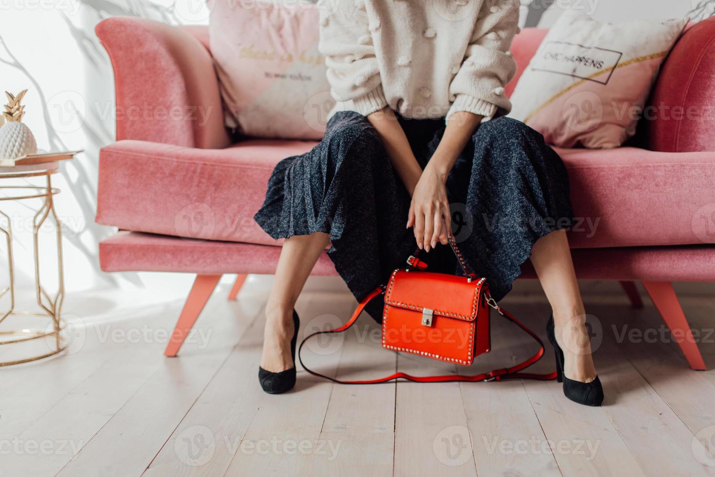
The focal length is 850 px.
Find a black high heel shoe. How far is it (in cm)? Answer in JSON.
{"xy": [570, 385], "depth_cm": 170.4}
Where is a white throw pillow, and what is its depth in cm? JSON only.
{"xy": [592, 79], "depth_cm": 217.9}
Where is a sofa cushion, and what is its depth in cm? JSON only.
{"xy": [188, 187], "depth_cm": 188.4}
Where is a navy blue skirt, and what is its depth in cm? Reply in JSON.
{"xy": [379, 202], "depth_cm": 180.7}
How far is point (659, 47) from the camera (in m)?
2.138
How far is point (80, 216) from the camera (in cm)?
261.6
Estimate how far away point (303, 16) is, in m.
2.413
